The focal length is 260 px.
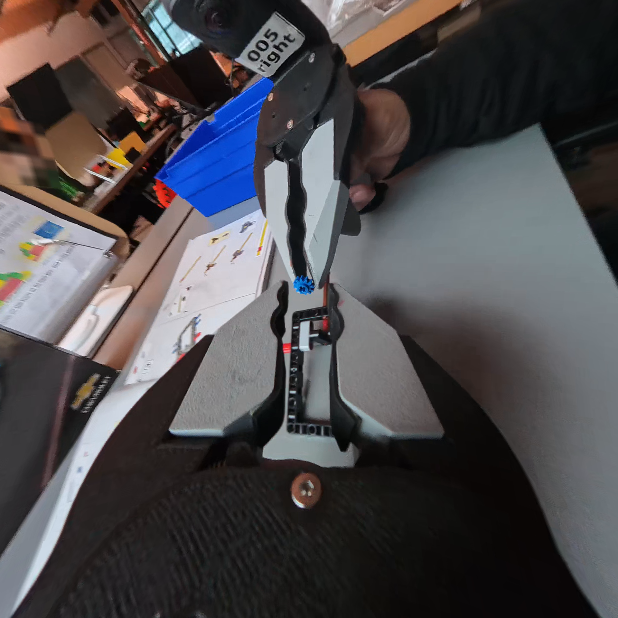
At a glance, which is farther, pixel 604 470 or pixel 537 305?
pixel 537 305

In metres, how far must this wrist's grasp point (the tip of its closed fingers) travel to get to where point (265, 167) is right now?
0.109

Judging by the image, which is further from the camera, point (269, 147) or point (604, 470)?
point (269, 147)

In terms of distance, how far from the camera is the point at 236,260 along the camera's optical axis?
1.141 feet

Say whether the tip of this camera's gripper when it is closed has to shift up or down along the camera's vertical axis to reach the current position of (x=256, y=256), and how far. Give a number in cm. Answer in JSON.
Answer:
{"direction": "up", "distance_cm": 5.2}

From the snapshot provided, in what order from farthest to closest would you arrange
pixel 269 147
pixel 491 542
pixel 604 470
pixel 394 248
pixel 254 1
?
pixel 394 248
pixel 269 147
pixel 254 1
pixel 604 470
pixel 491 542

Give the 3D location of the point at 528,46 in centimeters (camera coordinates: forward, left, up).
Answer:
(19.4, -16.4, 19.7)

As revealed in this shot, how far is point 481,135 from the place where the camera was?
231 millimetres

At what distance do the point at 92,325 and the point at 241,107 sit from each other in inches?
19.85

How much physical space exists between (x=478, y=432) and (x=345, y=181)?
14.4cm

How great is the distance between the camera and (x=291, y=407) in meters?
0.180

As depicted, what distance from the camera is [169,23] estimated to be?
4.603 m

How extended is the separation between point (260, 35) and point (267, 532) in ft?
0.763

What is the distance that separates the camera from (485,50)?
0.658ft

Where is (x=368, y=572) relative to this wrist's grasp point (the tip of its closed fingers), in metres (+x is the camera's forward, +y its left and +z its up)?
(-0.112, -0.009, -0.056)

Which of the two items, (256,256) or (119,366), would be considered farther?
(119,366)

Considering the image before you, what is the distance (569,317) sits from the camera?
5.49 inches

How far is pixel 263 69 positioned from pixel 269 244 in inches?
6.68

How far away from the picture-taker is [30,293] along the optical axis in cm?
36.6

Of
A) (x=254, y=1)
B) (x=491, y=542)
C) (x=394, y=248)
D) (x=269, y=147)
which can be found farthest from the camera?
(x=394, y=248)

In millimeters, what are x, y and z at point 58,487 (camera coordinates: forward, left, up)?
(276, 267, -189)

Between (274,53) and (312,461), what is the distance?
26.6cm

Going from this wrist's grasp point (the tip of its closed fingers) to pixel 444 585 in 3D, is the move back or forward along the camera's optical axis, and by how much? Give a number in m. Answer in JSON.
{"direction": "back", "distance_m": 0.113}

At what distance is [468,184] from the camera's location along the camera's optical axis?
0.227 metres

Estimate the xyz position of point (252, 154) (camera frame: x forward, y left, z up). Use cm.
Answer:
(38.1, 8.3, 22.7)

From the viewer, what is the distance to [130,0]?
4221 mm

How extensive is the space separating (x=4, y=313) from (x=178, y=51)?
20.377ft
